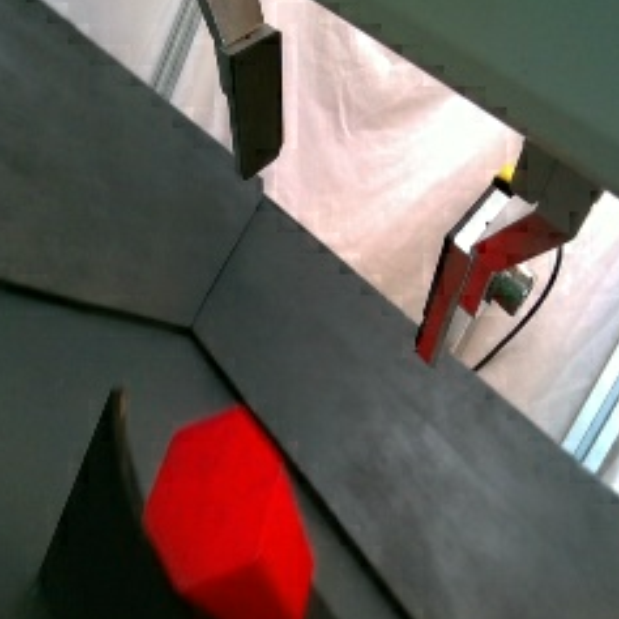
Which is the more distant of the surface at 262,346 and the surface at 293,534?
=> The surface at 262,346.
Give the depth of the surface at 306,432 relative to the camera. A rough figure will do.
=> 40 centimetres.
Length of the straight line joining the surface at 408,215 and the surface at 285,586? A rough figure will do.
=> 53 centimetres.
The surface at 116,531 is how far from the camera? A rough figure will do.
=> 15 centimetres.
how far behind the surface at 539,575, depth-wise, is the surface at 408,215? A rough figure will do.
=> 30 centimetres.
